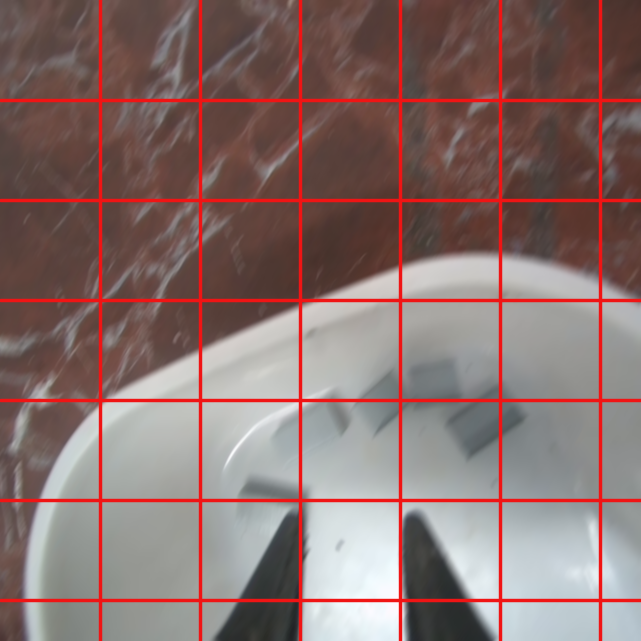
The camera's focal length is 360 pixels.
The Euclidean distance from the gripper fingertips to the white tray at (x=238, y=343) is 5 centimetres.
